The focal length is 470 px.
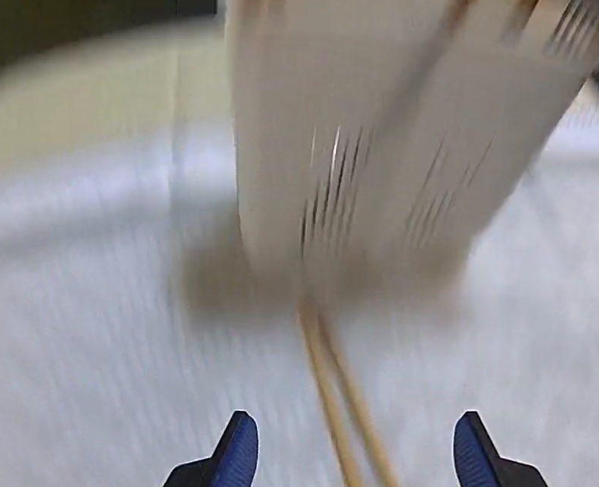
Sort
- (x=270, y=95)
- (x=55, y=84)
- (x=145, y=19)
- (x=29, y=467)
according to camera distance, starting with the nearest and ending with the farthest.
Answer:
(x=270, y=95) < (x=29, y=467) < (x=55, y=84) < (x=145, y=19)

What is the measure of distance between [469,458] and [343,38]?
0.124 metres

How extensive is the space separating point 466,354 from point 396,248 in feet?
0.233

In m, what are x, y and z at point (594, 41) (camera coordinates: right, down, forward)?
(0.113, -0.087, 0.149)

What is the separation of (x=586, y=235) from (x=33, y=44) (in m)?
1.683

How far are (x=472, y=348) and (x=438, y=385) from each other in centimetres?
3.1

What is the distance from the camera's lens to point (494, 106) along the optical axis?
162 millimetres

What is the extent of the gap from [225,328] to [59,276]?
0.368ft

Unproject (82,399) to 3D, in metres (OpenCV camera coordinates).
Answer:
(-0.117, 0.077, 0.219)

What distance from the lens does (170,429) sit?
0.213m

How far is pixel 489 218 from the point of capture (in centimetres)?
23.2

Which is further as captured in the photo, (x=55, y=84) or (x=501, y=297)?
(x=55, y=84)

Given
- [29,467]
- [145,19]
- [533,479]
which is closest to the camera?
[533,479]

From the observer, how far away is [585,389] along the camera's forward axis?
0.230m

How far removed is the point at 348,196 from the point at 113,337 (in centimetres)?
14.6

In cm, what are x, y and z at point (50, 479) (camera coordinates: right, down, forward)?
(-13.2, 11.3, 19.3)

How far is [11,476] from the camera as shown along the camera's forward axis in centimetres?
19.1

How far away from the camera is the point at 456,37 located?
13.6cm

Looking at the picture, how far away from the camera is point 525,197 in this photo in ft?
1.025

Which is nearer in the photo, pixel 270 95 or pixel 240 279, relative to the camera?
pixel 270 95

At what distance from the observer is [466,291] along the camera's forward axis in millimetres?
265

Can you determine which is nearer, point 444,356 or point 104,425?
point 104,425

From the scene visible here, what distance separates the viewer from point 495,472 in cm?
8.0
